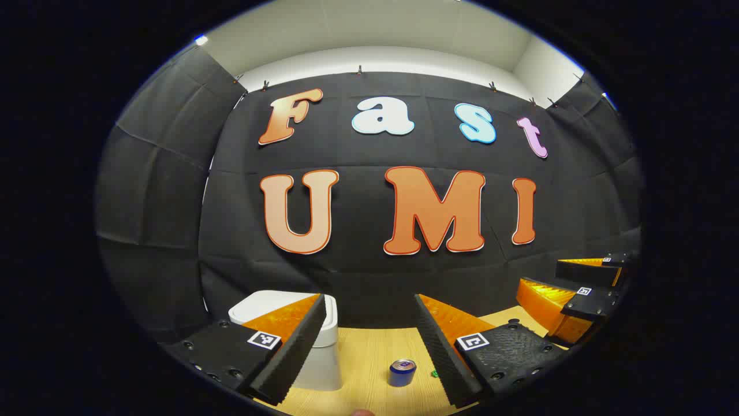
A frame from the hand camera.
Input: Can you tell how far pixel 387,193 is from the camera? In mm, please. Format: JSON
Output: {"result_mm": 595}
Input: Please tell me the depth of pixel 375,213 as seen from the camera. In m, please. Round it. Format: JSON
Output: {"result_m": 0.60}
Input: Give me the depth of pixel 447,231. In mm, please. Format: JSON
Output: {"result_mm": 584}
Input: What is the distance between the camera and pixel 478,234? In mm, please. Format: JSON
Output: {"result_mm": 582}
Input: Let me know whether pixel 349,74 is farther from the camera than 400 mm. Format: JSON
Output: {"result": true}
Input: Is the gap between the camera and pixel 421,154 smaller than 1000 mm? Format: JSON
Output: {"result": true}
